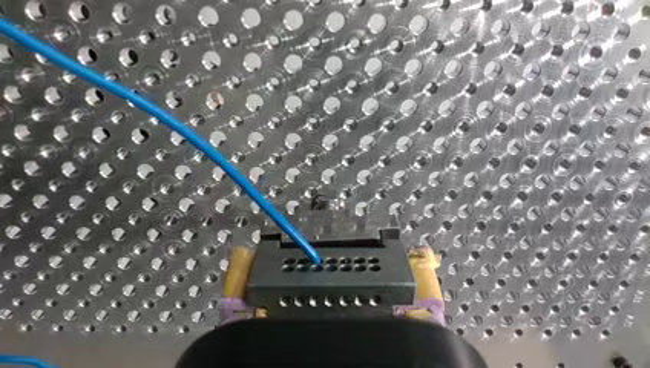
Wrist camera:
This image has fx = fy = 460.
The vector from the spot at (296, 216) to the perforated table at (497, 115) has a length of thirteen centimetres.
The depth of the spot at (296, 216) is twenty-seven centimetres.
The segment joining the spot at (180, 316) and the spot at (209, 269) has a length of four centimetres.
The perforated table at (497, 115) lies at roughly twenty-five centimetres from the camera.
From the lens, the spot at (350, 198) is about twenty-seven centimetres away.
